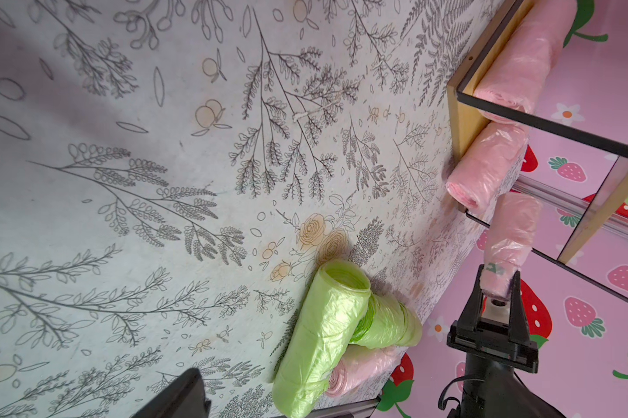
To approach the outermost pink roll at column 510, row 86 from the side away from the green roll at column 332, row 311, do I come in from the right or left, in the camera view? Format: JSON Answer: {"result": "right"}
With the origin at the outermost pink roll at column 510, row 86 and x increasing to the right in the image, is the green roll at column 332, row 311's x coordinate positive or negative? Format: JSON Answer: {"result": "negative"}
